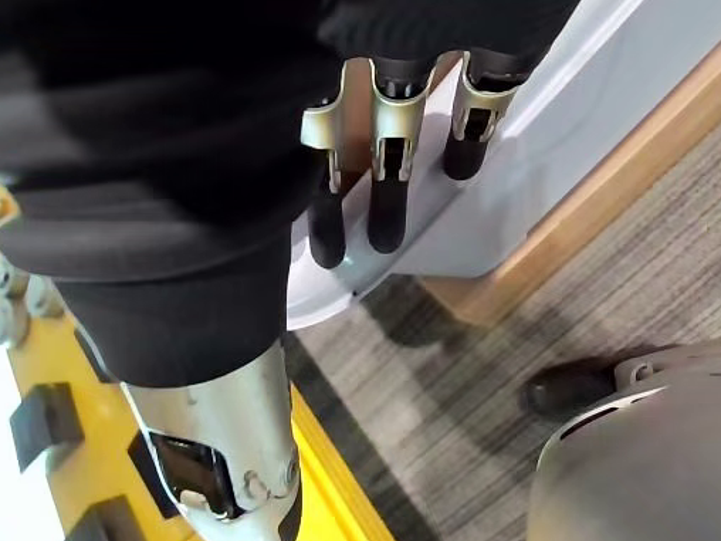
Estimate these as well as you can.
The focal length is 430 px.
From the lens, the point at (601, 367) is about 53.4 cm away.
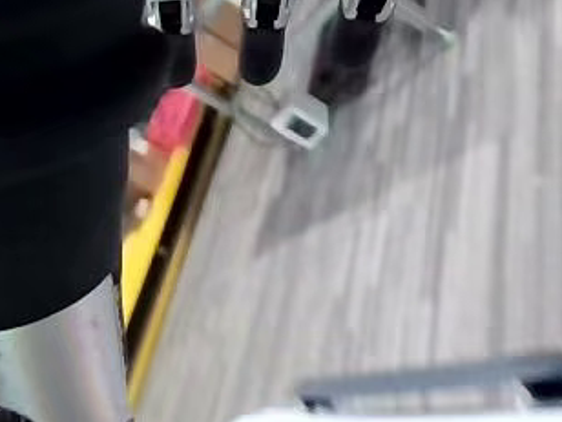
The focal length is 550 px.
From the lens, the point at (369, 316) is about 117.1 cm away.
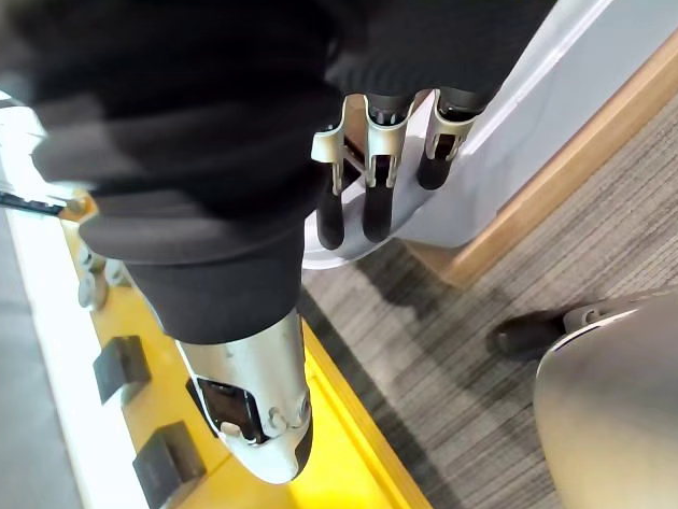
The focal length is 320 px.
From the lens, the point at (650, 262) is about 46.5 cm away.
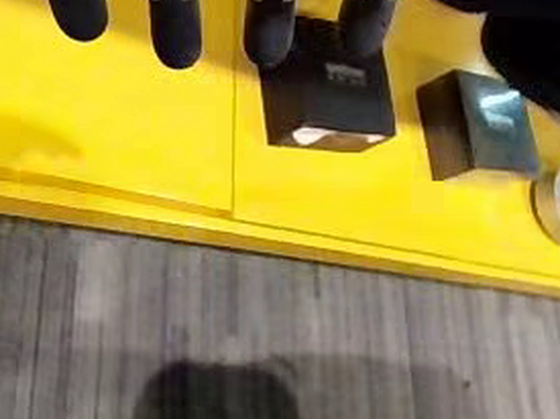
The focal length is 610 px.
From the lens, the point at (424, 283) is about 86.0 cm away.
